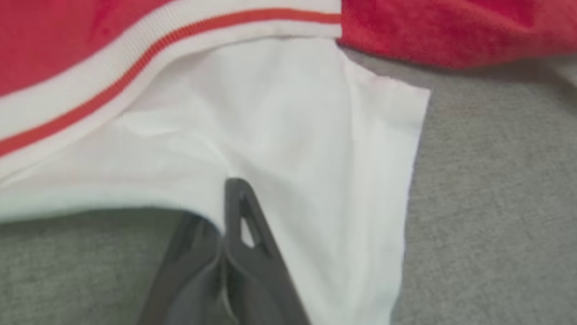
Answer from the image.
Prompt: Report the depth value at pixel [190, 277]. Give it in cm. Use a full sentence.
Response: The distance between the lens and pixel [190, 277] is 7 cm.

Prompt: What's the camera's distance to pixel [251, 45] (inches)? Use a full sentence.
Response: In camera coordinates, pixel [251, 45] has a depth of 5 in.

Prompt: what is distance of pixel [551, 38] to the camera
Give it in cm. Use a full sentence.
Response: Seen from the camera, pixel [551, 38] lies at a depth of 17 cm.

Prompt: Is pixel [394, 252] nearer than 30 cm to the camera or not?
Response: Yes

